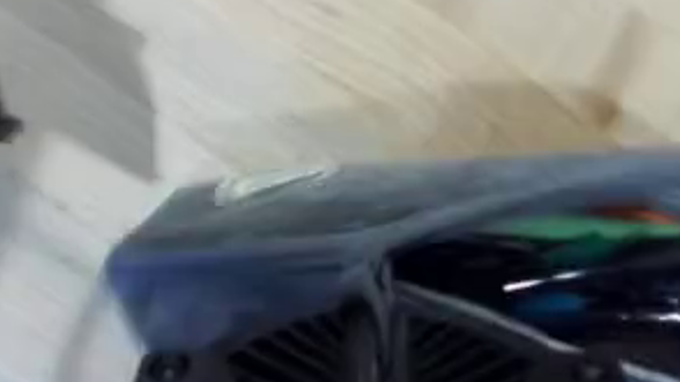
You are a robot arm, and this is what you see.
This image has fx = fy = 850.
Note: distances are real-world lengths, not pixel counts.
Tell me the distance between point column 565, row 313 and point column 477, row 137.
Answer: around 8.2 centimetres
camera to point column 329, row 103 distance pls
Answer: around 31.6 centimetres
Please report the distance between the lens and point column 477, row 137.
Answer: around 31.9 centimetres
Give the depth of point column 174, row 188 relative to the camera.
Answer: around 31.2 centimetres
From this vantage point, how far off is point column 565, row 313?
Answer: around 26.5 centimetres
For this image, determine the depth of point column 600, row 228.
Answer: around 24.8 centimetres
Is point column 678, row 274 or is point column 664, row 40 the farther one from the camera?
Answer: point column 664, row 40
